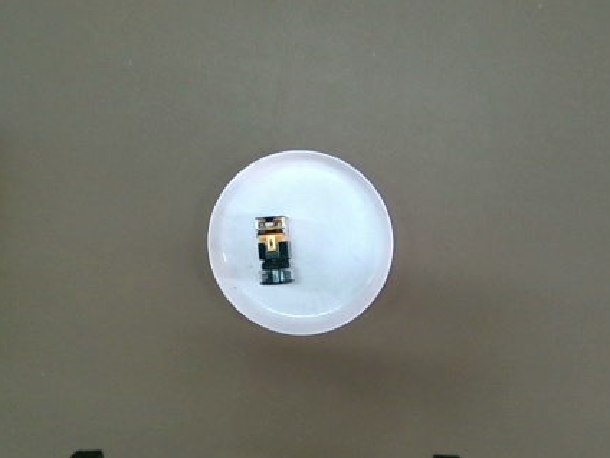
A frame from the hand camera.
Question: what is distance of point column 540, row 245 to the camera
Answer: Point column 540, row 245 sits about 55.5 centimetres away.

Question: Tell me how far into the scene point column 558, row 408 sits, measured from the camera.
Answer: Close to 57.0 centimetres.

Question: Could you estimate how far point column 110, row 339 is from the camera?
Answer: About 60.1 centimetres.

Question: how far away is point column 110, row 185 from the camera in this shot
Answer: The depth is 58.3 centimetres.

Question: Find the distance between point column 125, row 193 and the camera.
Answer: It's roughly 58.2 centimetres from the lens.

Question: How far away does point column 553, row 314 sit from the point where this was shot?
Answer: 56.1 centimetres.

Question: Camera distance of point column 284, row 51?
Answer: Estimated at 55.5 centimetres.

